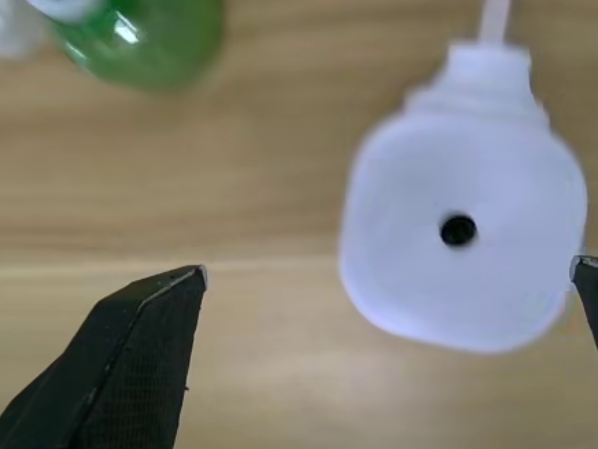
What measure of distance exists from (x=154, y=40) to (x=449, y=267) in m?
0.10

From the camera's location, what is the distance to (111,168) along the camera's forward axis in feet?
0.60

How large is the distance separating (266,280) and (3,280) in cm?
9.7

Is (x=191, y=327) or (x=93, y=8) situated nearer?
(x=191, y=327)

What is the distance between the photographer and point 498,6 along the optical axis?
0.15 m

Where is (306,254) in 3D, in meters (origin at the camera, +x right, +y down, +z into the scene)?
(0.003, 0.010, 0.172)

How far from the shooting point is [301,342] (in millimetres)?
177

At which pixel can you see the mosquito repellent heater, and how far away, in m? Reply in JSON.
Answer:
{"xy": [462, 245], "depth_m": 0.127}

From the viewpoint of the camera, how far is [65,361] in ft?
0.22

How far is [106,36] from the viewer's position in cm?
14.1

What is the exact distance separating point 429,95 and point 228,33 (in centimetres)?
6.9

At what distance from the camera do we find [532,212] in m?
0.12

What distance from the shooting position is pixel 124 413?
69mm

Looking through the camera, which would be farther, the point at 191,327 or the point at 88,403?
the point at 191,327

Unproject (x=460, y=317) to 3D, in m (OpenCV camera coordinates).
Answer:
(0.038, 0.022, 0.125)

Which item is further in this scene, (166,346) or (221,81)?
(221,81)

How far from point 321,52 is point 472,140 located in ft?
0.20

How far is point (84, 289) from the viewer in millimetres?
192
